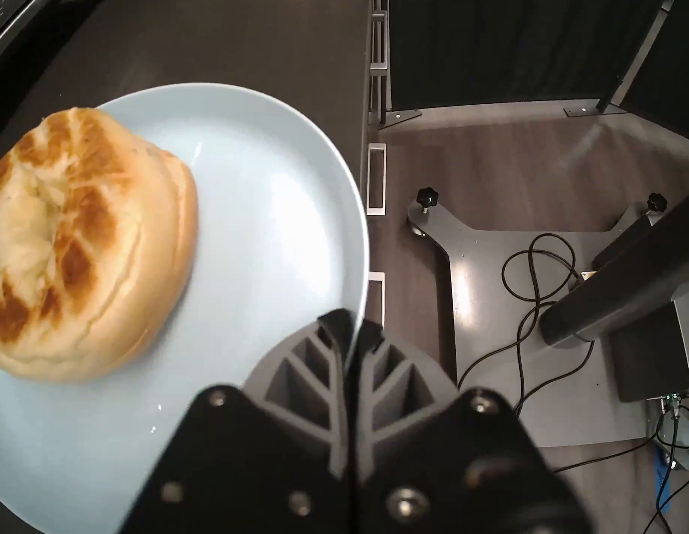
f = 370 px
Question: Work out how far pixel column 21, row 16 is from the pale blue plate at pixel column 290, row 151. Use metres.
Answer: 0.204

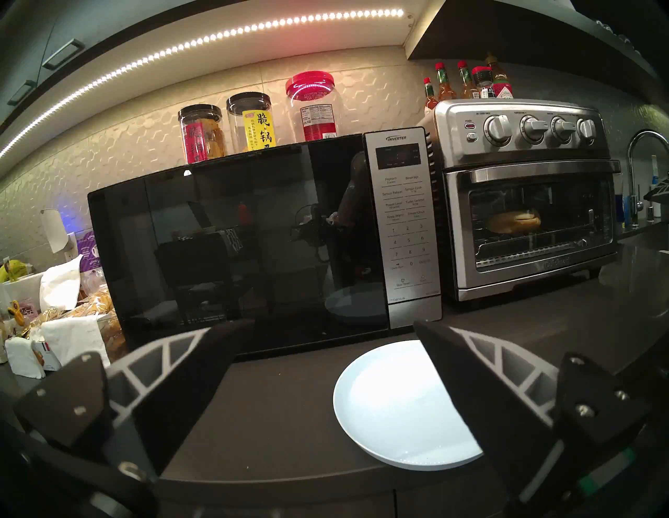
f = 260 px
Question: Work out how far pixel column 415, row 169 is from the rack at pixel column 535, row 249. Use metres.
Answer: 0.267

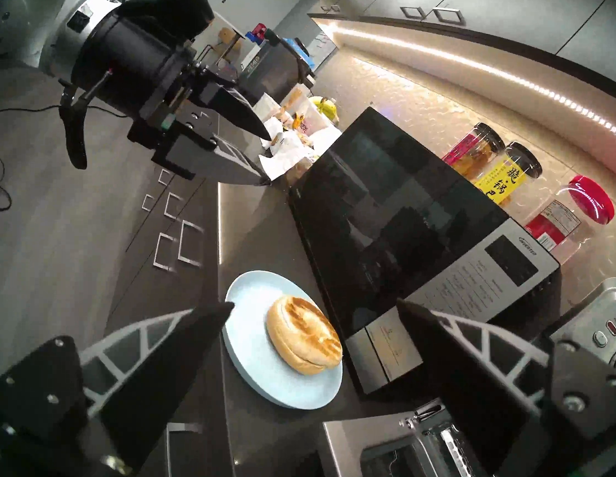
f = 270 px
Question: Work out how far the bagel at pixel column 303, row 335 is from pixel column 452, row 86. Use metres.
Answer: 1.129

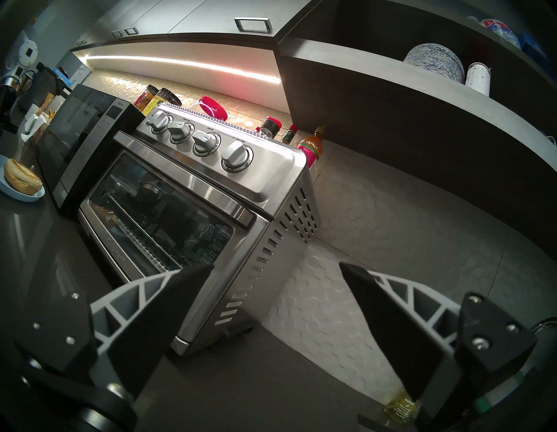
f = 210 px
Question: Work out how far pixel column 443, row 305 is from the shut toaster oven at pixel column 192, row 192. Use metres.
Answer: 0.290

